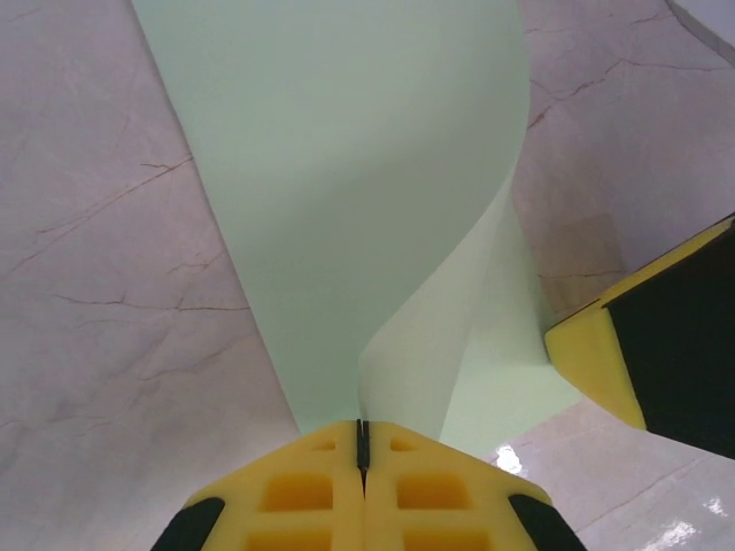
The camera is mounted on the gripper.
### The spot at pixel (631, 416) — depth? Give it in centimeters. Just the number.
12.2

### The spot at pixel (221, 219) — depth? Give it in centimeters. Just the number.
13.0

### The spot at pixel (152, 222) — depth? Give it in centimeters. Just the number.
12.6

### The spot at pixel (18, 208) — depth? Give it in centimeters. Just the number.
11.7

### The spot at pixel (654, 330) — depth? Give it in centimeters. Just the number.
11.1

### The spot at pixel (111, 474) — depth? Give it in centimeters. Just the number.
12.0

